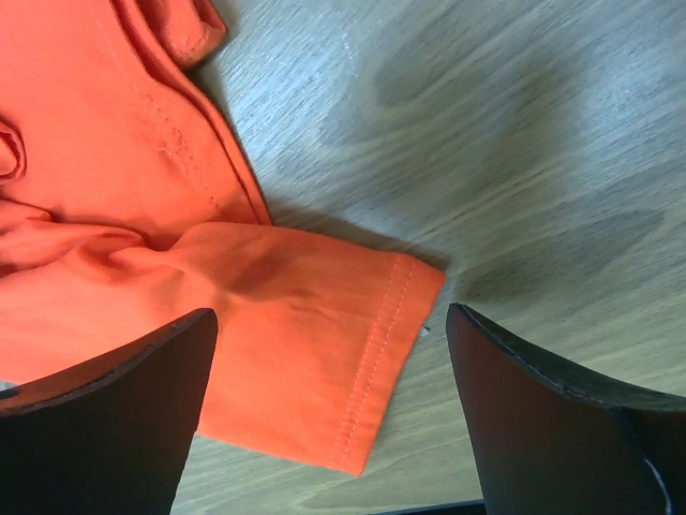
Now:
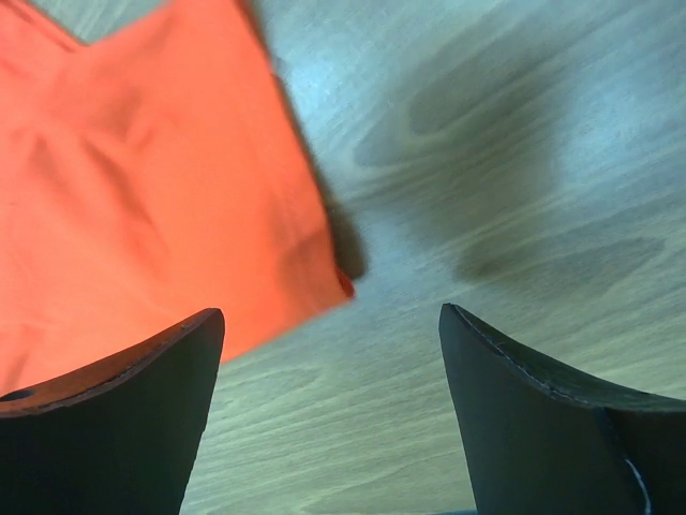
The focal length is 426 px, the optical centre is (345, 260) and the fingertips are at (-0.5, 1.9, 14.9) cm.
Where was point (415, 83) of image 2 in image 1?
[380, 48]
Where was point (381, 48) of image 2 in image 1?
[339, 12]
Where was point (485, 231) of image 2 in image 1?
[467, 210]
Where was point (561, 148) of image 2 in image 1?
[549, 113]
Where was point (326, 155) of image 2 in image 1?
[290, 136]
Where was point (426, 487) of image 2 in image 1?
[422, 479]
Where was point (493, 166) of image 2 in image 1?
[473, 138]
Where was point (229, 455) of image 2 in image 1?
[221, 454]
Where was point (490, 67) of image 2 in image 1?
[462, 25]
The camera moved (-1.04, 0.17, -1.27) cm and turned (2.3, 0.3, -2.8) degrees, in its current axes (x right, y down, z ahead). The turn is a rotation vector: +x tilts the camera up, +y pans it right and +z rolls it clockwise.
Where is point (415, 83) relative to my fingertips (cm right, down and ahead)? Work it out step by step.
In image 1: (380, 48)
Lens distortion: small
With the camera's turn undone = (380, 48) rotated by (-2.3, -0.3, 2.8) degrees = (387, 71)
Parallax in x = 387 - 415 = -28 px
Pixels from centre = 387 - 345 = 42 px
Depth = (focal length * move right - pixels from centre * move ahead) / parallax = (426 * (-1.04) - 42 * (-1.27)) / (-28) = (-443.04 - (-53.34)) / (-28) = -389.7 / (-28) = 13.9 cm
Right of the camera = (x - centre x) * depth / focal length = (415 - 345) * 13.9 / 426 = 2.3 cm
Down from the camera = (y - centre y) * depth / focal length = (83 - 260) * 13.9 / 426 = -5.8 cm
From the fingertips = (right, down, depth) - fingertips = (2.3, -5.8, 13.9) - (-0.5, 1.9, 14.9) = (2.8, -7.7, -1.0) cm
Would the fingertips close on that exact spot? no
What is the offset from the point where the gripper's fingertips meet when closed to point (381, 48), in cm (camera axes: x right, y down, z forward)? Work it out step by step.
In image 1: (339, 12)
Lens distortion: small
With the camera's turn undone = (339, 12) rotated by (-2.3, -0.3, 2.8) degrees = (348, 34)
Parallax in x = 348 - 381 = -33 px
Pixels from centre = 348 - 345 = 3 px
Depth = (focal length * move right - pixels from centre * move ahead) / parallax = (426 * (-1.04) - 3 * (-1.27)) / (-33) = (-443.04 - (-3.81)) / (-33) = -439.23 / (-33) = 13.3 cm
Right of the camera = (x - centre x) * depth / focal length = (381 - 345) * 13.3 / 426 = 1.1 cm
Down from the camera = (y - centre y) * depth / focal length = (48 - 260) * 13.3 / 426 = -6.6 cm
From the fingertips = (right, down, depth) - fingertips = (1.1, -6.6, 13.3) - (-0.5, 1.9, 14.9) = (1.6, -8.5, -1.6) cm
Would the fingertips close on that exact spot? no
